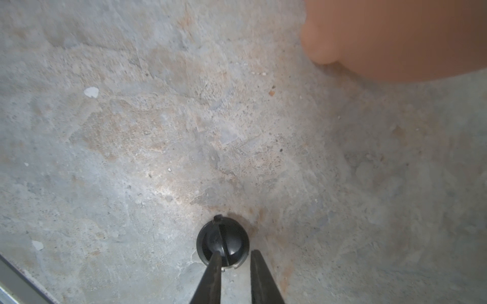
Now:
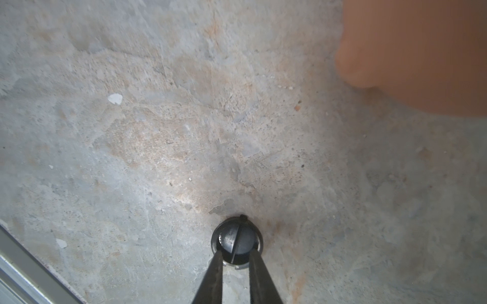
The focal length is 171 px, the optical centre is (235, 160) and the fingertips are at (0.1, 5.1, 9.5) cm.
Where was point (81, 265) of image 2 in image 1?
[59, 267]
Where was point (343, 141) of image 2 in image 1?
[319, 124]
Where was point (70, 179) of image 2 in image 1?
[46, 176]
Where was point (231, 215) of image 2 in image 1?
[213, 205]
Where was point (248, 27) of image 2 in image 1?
[219, 17]
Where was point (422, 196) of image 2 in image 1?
[401, 175]
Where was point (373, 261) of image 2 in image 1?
[359, 244]
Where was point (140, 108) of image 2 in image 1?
[117, 100]
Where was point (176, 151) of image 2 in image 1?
[154, 141]
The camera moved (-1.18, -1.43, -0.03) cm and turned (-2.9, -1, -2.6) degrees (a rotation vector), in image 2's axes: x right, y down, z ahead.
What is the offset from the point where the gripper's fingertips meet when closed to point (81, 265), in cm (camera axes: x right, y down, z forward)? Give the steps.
Match in image 1: (59, 267)
Lens distortion: small
With the camera's turn undone = (59, 267) rotated by (2.9, 1, 2.6) degrees = (66, 246)
Parallax in y = 246 - 265 = -19 px
Pixels from centre = 246 - 160 = 86 px
Depth = (focal length * move down - pixels from centre * move ahead) / parallax = (171 * (-1.43) - 86 * (-0.03)) / (-19) = (-244.53 - (-2.58)) / (-19) = -241.95 / (-19) = 12.7 cm
Right of the camera ≈ -11.5 cm
Down from the camera ≈ 7.2 cm
From the fingertips = (right, down, depth) - fingertips = (-11.5, 7.2, 12.7) - (0.1, 5.1, 9.5) = (-11.6, 2.1, 3.2) cm
If I closed now, would that point be between the fingertips? no
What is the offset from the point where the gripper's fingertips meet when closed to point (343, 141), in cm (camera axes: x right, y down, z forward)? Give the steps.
Match in image 1: (319, 124)
Lens distortion: small
With the camera's turn undone = (319, 124) rotated by (2.9, 1, 2.6) degrees = (326, 119)
Parallax in y = 119 - 141 = -22 px
Pixels from centre = 119 - 160 = -41 px
Depth = (focal length * move down - pixels from centre * move ahead) / parallax = (171 * (-1.43) - (-41) * (-0.03)) / (-22) = (-244.53 - 1.23) / (-22) = -245.76 / (-22) = 11.2 cm
Right of the camera = (x - centre x) * depth / focal length = (343 - 235) * 11.2 / 171 = 7.1 cm
Down from the camera = (y - centre y) * depth / focal length = (141 - 160) * 11.2 / 171 = -1.2 cm
From the fingertips = (right, down, depth) - fingertips = (7.1, -1.2, 11.2) - (0.1, 5.1, 9.5) = (7.0, -6.3, 1.7) cm
If I closed now, would that point be between the fingertips? no
